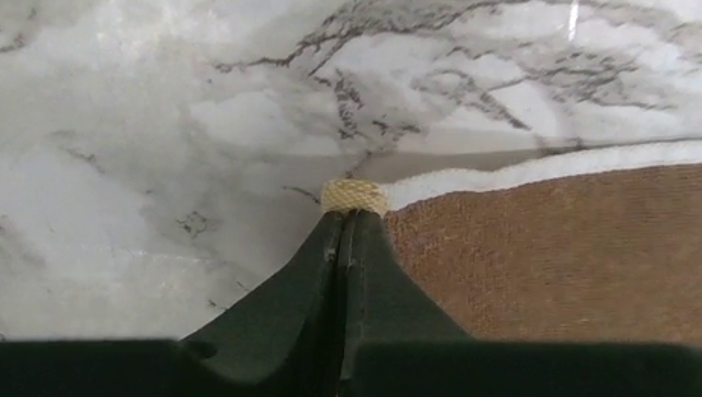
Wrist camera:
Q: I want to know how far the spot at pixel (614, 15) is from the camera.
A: 17.2 centimeters
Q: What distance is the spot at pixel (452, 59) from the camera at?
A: 17.1 centimeters
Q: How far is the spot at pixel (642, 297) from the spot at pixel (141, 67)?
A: 15.6 centimeters
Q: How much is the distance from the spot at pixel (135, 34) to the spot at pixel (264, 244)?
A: 6.4 centimeters
